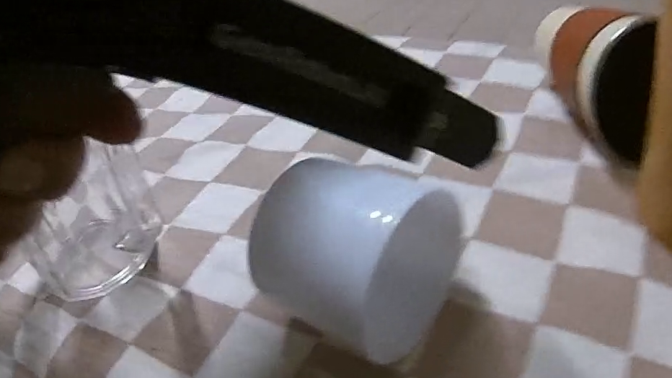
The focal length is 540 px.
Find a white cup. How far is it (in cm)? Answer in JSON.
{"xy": [358, 249], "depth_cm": 15.8}
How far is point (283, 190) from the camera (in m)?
0.177
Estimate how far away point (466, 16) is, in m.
0.639
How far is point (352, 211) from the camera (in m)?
0.163
